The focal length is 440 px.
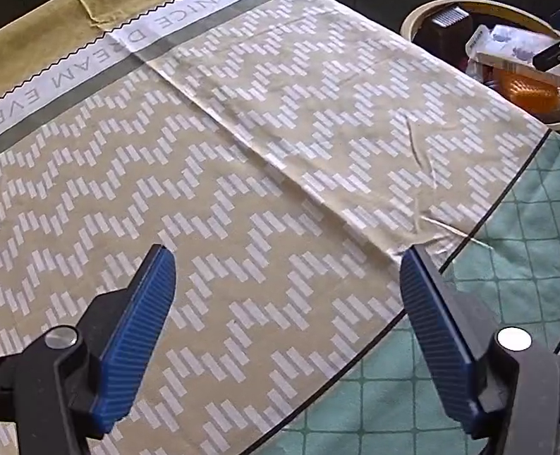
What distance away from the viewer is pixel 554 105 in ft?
1.16

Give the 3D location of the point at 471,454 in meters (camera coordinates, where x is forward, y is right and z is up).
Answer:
(0.176, 0.090, -0.115)

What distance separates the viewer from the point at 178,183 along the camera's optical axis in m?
0.27

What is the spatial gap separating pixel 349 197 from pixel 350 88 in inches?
3.79

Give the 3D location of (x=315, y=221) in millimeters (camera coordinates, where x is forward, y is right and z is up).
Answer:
(247, 20, 3)

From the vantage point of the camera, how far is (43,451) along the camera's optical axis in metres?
0.06

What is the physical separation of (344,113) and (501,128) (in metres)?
0.12

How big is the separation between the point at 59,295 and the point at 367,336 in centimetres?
17.1

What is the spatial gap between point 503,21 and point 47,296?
551mm

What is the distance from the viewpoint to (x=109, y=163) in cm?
27.5

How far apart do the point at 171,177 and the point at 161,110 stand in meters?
0.06

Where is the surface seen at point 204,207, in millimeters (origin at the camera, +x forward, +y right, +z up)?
(255, -44, 12)

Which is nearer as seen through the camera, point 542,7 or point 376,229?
point 376,229

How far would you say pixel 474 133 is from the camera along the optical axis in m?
0.28

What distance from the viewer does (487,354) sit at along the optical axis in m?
0.08

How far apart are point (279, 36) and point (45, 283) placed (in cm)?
26.3

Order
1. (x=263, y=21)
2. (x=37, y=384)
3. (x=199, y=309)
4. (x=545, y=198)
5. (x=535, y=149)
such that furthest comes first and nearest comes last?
(x=263, y=21) > (x=535, y=149) > (x=545, y=198) > (x=199, y=309) > (x=37, y=384)

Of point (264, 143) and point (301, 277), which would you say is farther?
point (264, 143)

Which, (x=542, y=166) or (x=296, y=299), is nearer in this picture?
(x=296, y=299)

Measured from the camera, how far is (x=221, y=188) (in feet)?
0.86

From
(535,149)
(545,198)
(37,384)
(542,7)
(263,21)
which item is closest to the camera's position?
(37,384)

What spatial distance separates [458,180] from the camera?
257 millimetres

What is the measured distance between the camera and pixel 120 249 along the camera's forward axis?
0.24m
